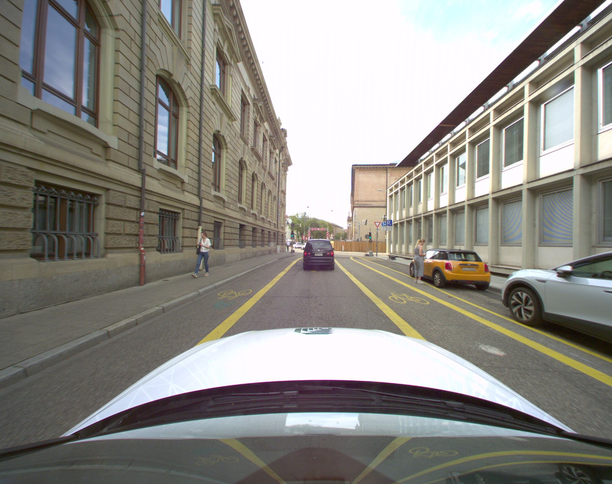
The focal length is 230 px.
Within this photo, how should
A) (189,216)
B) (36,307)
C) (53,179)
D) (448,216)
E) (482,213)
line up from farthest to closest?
(448,216) → (482,213) → (189,216) → (53,179) → (36,307)

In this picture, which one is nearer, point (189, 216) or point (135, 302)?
point (135, 302)

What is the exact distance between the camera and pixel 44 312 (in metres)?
4.35

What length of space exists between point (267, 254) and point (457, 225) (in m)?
17.8

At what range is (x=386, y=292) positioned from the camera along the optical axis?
276 inches

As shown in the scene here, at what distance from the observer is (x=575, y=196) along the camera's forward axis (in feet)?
26.0

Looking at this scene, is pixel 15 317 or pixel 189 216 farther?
pixel 189 216

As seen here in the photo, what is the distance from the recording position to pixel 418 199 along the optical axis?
2139 centimetres

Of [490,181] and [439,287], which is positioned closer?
[439,287]

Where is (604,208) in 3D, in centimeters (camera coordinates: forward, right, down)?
(763, 979, -106)

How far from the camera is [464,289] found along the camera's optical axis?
8128 mm

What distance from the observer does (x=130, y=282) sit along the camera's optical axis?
22.0 ft

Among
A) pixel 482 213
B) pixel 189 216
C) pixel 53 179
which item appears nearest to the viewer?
pixel 53 179

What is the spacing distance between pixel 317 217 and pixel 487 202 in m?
67.2

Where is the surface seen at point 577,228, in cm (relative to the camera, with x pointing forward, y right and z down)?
(789, 919, -41)

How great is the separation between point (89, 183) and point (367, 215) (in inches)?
1845

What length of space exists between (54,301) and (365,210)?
4786 centimetres

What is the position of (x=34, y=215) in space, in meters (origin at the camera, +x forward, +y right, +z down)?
(4.41, -5.32, -0.48)

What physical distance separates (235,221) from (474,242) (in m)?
15.1

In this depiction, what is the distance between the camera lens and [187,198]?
9.60m

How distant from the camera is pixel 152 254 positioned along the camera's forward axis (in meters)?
7.65

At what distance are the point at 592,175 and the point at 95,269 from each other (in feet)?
50.0

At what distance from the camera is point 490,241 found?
11.9m
